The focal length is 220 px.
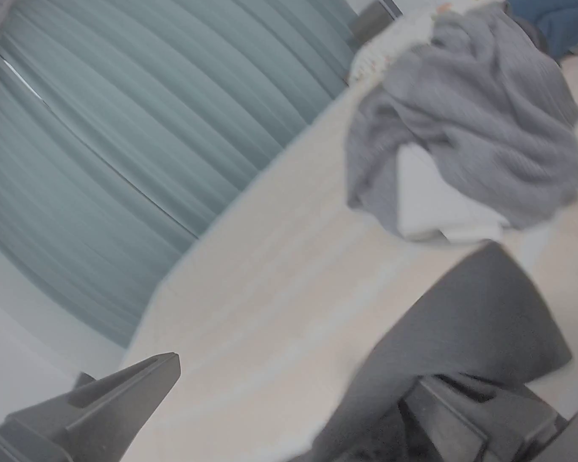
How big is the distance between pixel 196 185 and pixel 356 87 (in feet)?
3.304

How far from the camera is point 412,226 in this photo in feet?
0.526

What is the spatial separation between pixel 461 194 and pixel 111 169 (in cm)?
161.7

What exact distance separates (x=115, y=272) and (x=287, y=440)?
6.055ft

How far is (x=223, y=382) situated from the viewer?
8.87 inches

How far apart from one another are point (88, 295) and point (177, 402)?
6.480 feet

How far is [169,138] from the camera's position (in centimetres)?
112.1

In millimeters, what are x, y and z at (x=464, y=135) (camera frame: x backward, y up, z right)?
(-124, 68, 122)

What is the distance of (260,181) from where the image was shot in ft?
2.892

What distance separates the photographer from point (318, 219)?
32.8 centimetres

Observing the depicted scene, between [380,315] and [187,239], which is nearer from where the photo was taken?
[380,315]

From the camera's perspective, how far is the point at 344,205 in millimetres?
304

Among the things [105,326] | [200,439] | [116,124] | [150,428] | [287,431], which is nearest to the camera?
[287,431]

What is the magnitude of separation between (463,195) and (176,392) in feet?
1.449

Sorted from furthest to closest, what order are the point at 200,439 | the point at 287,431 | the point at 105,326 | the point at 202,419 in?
1. the point at 105,326
2. the point at 202,419
3. the point at 200,439
4. the point at 287,431

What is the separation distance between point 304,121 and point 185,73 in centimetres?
73.2

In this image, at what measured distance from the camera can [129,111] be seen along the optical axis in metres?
1.006

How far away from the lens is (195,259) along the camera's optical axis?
2.702ft

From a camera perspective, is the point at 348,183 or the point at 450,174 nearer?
the point at 450,174

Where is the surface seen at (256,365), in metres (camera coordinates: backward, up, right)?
(-0.213, -0.146, -0.034)

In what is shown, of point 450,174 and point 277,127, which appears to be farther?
point 277,127

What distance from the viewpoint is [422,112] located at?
15.5 centimetres

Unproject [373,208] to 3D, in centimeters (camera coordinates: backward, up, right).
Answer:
(-23.1, 2.5, 9.1)
